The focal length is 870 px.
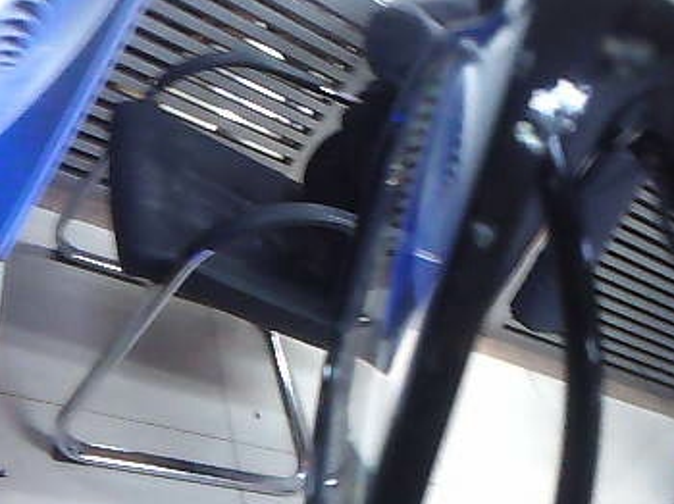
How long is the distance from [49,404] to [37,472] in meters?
0.141

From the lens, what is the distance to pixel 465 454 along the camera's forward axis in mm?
2157

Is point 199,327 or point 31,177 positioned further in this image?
point 199,327

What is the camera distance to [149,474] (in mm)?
1509

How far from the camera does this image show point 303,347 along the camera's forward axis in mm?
2045

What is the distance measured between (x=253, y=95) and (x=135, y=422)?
735 millimetres

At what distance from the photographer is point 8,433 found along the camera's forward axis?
141.9cm

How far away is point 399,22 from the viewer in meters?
1.426

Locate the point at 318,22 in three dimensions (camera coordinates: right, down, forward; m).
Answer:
(-0.039, -0.489, 1.843)

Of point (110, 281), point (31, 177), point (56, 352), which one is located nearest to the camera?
point (31, 177)

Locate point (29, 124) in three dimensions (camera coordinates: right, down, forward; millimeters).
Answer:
(-210, -88, 615)

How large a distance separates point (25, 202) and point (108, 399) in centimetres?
99.9

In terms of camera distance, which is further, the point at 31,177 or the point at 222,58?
the point at 222,58

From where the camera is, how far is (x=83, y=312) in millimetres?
1733

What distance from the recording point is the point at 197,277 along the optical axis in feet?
4.444

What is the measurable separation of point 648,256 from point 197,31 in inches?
58.11

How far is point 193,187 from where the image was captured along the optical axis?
58.93 inches

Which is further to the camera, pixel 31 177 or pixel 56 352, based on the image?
pixel 56 352

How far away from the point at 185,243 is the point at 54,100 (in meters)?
0.750

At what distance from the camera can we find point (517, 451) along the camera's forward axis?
7.581 feet

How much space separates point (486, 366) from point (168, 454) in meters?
1.254

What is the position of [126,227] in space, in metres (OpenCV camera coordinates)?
(-0.309, -0.036, 1.316)

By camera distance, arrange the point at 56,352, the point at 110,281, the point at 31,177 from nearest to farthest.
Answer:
the point at 31,177 → the point at 56,352 → the point at 110,281
